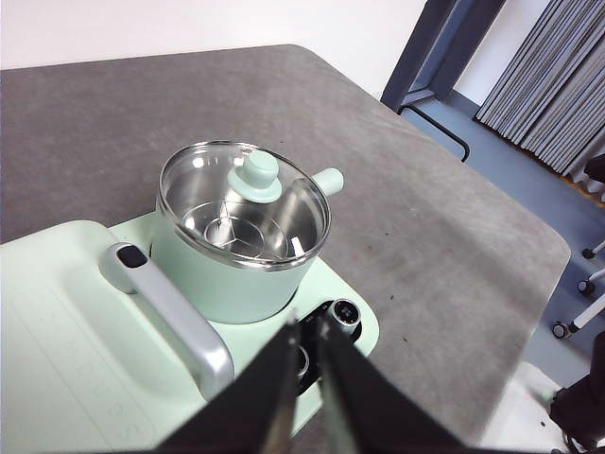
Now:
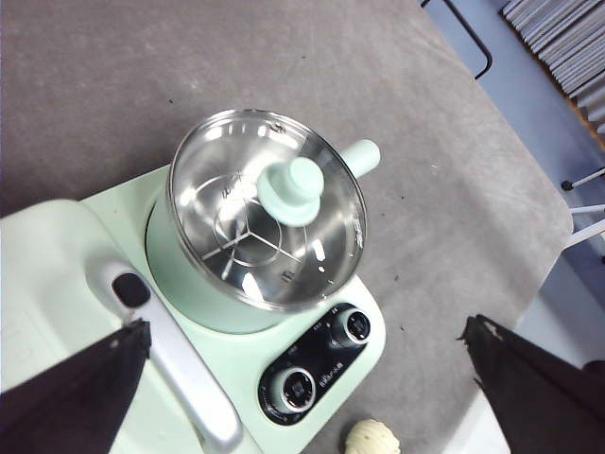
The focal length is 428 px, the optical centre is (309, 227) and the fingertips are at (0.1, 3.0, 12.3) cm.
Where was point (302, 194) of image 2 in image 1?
[263, 172]
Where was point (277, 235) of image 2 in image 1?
[258, 238]
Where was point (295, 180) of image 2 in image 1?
[254, 163]
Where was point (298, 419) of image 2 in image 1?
[299, 390]
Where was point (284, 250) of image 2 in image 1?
[266, 249]
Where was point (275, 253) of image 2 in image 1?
[259, 252]
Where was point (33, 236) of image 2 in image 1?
[58, 241]
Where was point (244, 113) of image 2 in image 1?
[213, 144]
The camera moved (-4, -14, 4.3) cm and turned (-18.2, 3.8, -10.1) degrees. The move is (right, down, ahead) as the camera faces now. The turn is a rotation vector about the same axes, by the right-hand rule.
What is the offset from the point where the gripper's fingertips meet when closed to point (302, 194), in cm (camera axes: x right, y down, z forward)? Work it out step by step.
In image 1: (263, 172)
Lens distortion: small
Corrected for the turn = (263, 172) rotated by (18.2, -3.8, 10.1) degrees = (252, 11)
Disparity in y = 11 - 194 = -183 px
Pixels from centre = 11 - 227 = -216 px
Depth = (focal length * move down - pixels from centre * move ahead) / disparity = (428 * (-14) - (-216) * 4.3) / (-183) = (-5992 - (-928.8)) / (-183) = -5063.2 / (-183) = 27.7 cm
Right of the camera = (x - centre x) * depth / focal length = (302 - 309) * 27.7 / 428 = -0.5 cm
Down from the camera = (y - centre y) * depth / focal length = (194 - 227) * 27.7 / 428 = -2.1 cm
From the fingertips = (right, down, depth) - fingertips = (-0.5, -2.1, 27.7) - (0.1, 3.0, 12.3) = (-0.6, -5.1, 15.4) cm
Is that point where the fingertips would close? no
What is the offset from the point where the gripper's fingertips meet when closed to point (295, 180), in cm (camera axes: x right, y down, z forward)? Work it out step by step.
In image 1: (254, 163)
Lens distortion: small
Corrected for the turn = (254, 163) rotated by (18.2, -3.8, 10.1) degrees = (244, -2)
Disparity in y = -2 - 180 = -182 px
Pixels from centre = -2 - 227 = -229 px
Depth = (focal length * move down - pixels from centre * move ahead) / disparity = (428 * (-14) - (-229) * 4.3) / (-182) = (-5992 - (-984.7)) / (-182) = -5007.3 / (-182) = 27.5 cm
Right of the camera = (x - centre x) * depth / focal length = (295 - 309) * 27.5 / 428 = -0.9 cm
Down from the camera = (y - centre y) * depth / focal length = (180 - 227) * 27.5 / 428 = -3.0 cm
From the fingertips = (right, down, depth) - fingertips = (-0.9, -3.0, 27.5) - (0.1, 3.0, 12.3) = (-1.0, -6.0, 15.2) cm
Is that point where the fingertips would close? no
